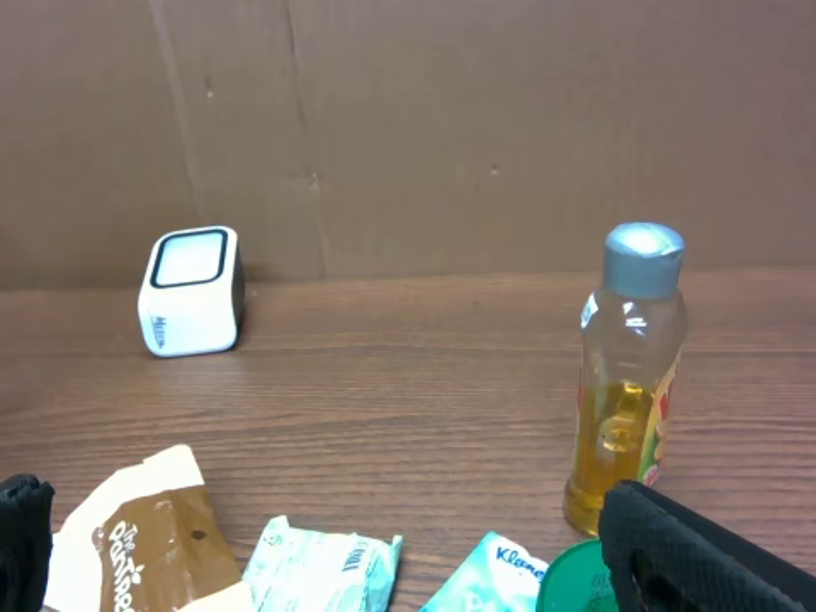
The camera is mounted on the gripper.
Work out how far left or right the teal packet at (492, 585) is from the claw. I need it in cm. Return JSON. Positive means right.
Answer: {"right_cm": 7}
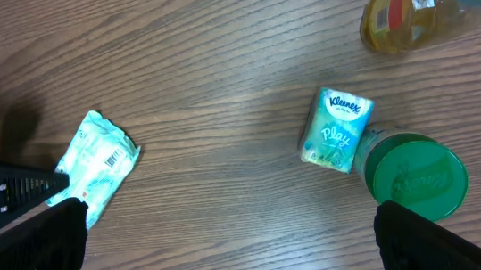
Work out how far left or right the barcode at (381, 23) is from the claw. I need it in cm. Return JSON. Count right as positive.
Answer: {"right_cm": 11}
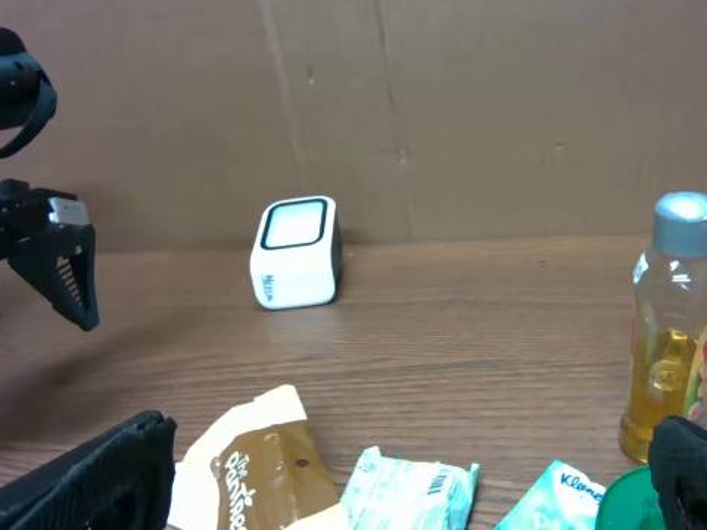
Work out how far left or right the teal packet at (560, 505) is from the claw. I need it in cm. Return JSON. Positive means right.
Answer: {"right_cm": 7}
